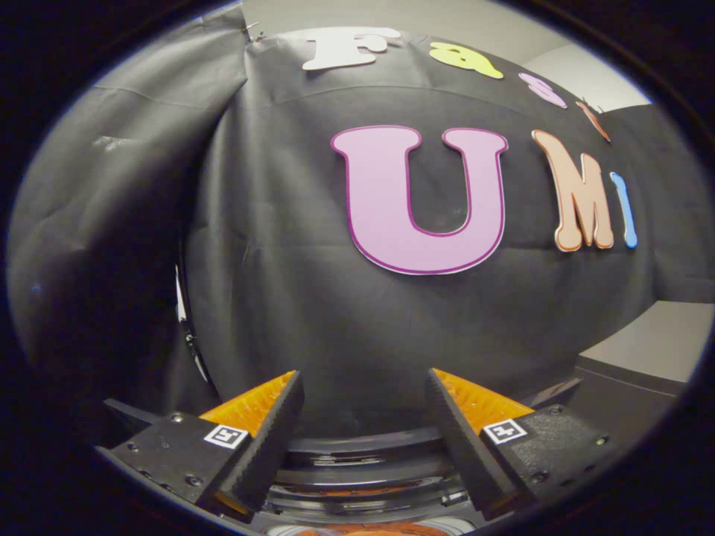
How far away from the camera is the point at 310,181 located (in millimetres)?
379

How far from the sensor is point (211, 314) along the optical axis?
309 mm

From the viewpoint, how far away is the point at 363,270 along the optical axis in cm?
38.2

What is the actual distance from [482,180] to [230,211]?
41.4 cm

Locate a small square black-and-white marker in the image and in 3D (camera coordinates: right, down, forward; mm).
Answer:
(226, 435), at (-50, 70, 59)

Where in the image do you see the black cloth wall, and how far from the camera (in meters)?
(304, 298), 0.379 meters

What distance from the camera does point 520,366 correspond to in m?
0.373

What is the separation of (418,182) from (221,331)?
41.2cm

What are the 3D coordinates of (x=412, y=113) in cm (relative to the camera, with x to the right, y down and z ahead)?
(9.6, -32.9, 35.5)

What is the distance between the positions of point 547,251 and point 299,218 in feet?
1.504

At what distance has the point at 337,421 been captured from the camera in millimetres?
379

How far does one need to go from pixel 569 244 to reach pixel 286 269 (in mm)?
531

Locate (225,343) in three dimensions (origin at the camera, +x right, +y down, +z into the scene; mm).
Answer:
(-208, 132, 324)

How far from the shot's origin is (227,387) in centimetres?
31.4

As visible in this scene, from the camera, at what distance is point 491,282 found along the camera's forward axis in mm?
374

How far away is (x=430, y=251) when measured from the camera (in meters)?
0.376
